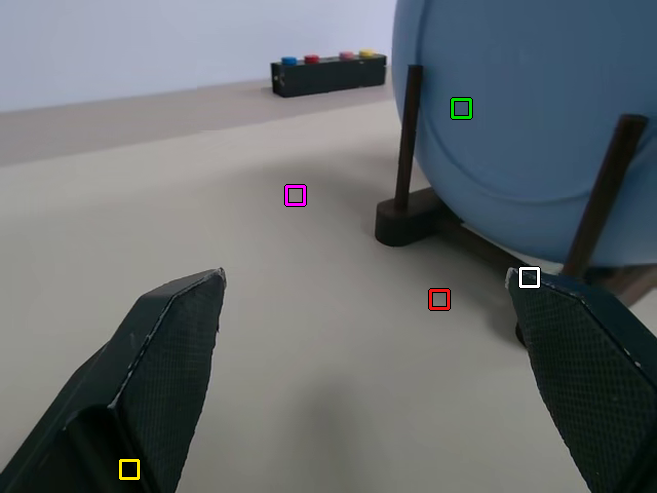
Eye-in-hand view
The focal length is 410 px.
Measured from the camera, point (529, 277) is 9.4 centimetres away.
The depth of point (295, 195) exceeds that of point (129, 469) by 22.7 centimetres.
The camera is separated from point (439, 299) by 19.6 centimetres.
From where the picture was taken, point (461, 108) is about 18.7 centimetres away.
